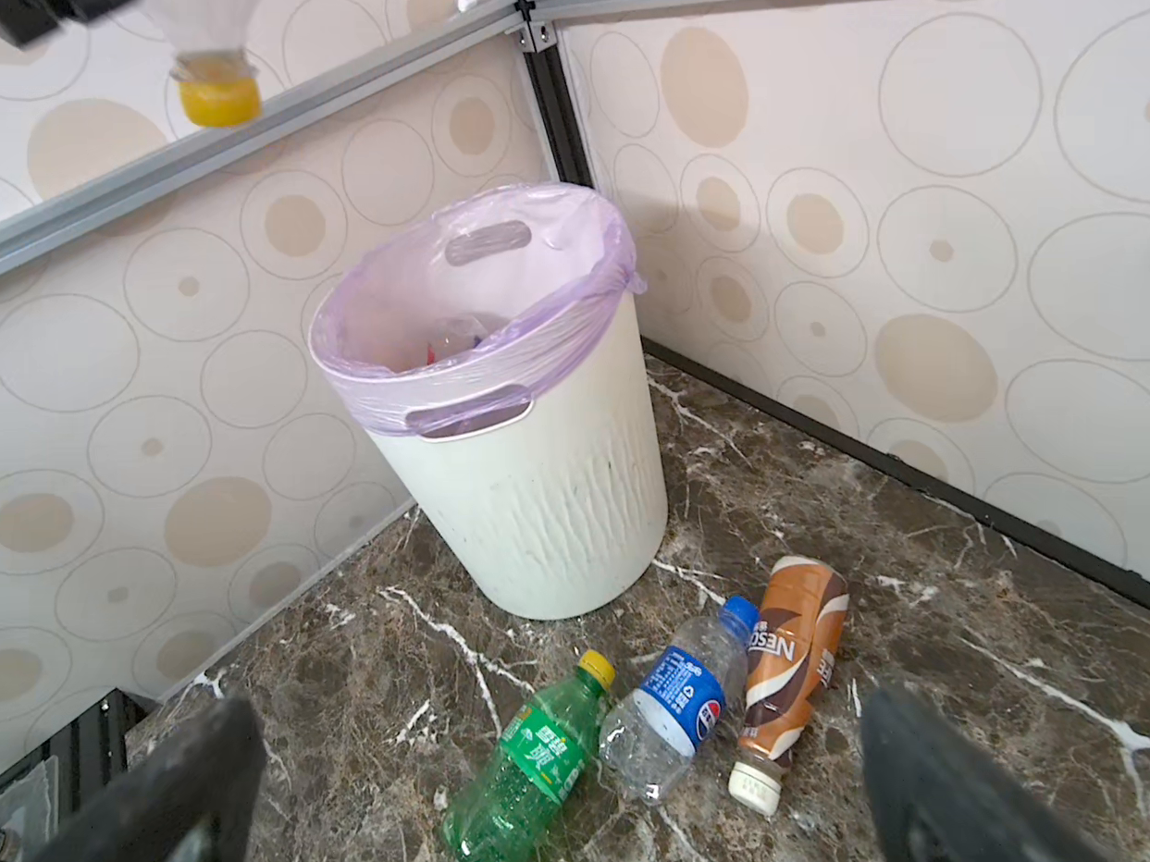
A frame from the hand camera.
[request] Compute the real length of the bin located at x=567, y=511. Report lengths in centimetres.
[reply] 37.0 centimetres
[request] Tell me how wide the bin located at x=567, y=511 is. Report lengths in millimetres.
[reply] 216 millimetres
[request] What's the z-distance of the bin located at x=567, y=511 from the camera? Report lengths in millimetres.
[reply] 493 millimetres
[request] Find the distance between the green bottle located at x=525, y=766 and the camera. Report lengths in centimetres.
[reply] 44.1 centimetres
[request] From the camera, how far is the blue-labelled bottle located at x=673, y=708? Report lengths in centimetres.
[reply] 43.9 centimetres
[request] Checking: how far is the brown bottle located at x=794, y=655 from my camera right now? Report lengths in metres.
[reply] 0.443 metres
